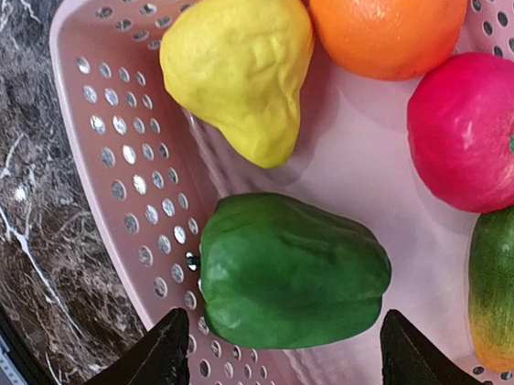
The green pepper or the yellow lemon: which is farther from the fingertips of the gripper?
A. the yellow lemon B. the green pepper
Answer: A
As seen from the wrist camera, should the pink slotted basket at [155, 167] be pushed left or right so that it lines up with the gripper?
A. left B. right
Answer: B
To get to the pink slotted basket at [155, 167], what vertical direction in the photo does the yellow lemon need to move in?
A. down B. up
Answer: A
